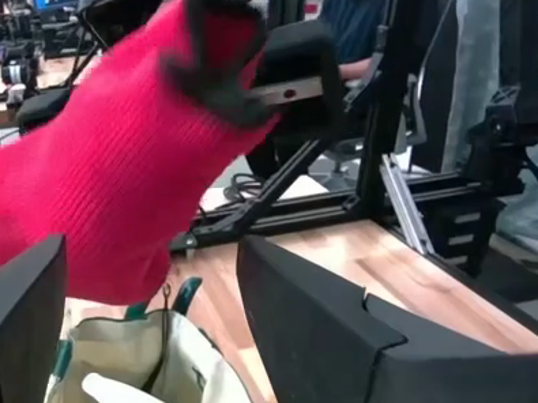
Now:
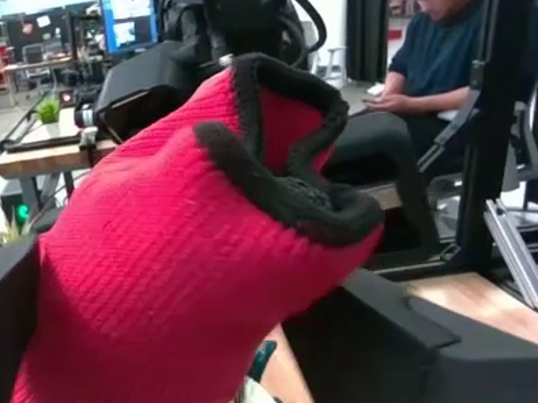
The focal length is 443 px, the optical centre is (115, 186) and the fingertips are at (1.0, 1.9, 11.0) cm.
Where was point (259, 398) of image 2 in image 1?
[185, 330]
